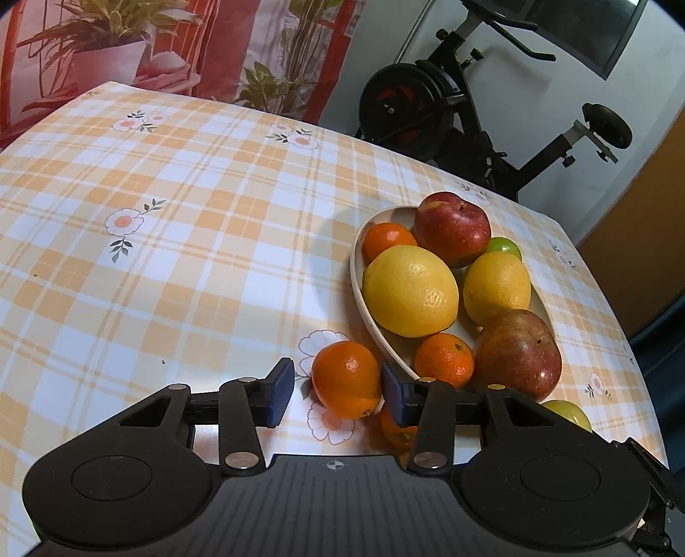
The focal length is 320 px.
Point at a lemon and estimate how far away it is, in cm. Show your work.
Location: (410, 292)
Opposite edges: (392, 247), (427, 334)
Size in the image = sqrt((427 - 392)^2 + (334 - 247)^2) = 94 px
Actual size: about 5.6 cm
Distance from the camera = focal length * actual size / size in the image = 320 * 5.6 / 94 = 19.1 cm
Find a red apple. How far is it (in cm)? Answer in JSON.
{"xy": [450, 227], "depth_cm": 22.7}
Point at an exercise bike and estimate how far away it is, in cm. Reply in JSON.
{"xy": [410, 105], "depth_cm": 113.9}
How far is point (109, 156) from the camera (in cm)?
22.8
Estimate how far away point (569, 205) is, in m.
1.058
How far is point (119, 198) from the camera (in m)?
0.204
